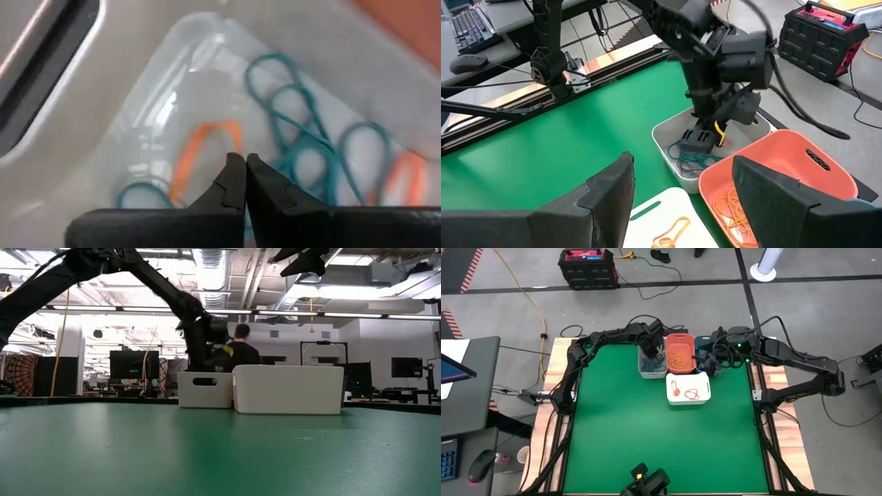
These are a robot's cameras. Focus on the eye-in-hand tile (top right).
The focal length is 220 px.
how far away is the coral basket located at 799,165 from the camera in this shot
Answer:
15.9 in
Looking at the image, how far left or right of the fingertips is the coral basket located at 799,165?
Answer:
right 9.3 in
The coral basket located at 799,165 relative to the end effector axis, up/down, as seen from the wrist camera?
Answer:
down 6.1 in
